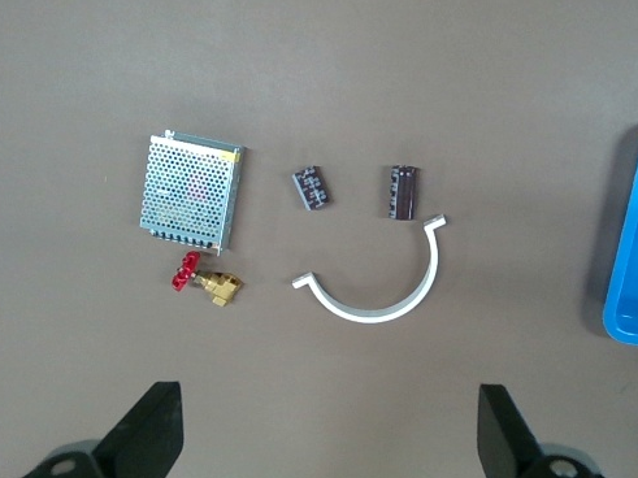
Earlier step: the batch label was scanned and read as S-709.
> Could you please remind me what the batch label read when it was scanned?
The batch label read S-709.
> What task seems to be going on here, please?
Possibly picking up or sorting parts
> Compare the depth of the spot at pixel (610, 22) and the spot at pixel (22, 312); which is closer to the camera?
The spot at pixel (610, 22).
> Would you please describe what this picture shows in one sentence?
A gripper's two dark fingers are seen above a plain grey surface holding a perforated metal box, a brass fitting with a red handle, two dark cylindrical parts and a white curved piece, with part of a blue container at the edge.
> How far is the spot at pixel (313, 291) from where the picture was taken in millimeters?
618 millimeters.
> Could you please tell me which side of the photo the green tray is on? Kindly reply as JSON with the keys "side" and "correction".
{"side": "right", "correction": "The tray is blue, not green."}
